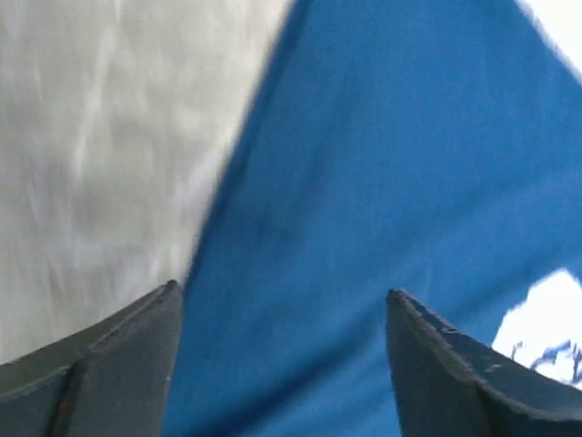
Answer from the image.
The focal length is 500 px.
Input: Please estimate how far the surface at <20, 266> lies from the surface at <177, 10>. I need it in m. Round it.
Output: approximately 0.09 meters
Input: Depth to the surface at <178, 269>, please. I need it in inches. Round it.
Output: approximately 7 inches
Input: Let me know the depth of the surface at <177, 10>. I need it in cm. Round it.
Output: approximately 15 centimeters
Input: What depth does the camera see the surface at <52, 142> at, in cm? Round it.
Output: approximately 14 centimeters
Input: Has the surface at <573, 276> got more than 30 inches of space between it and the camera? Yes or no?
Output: no
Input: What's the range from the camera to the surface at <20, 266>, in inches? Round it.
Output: approximately 6 inches
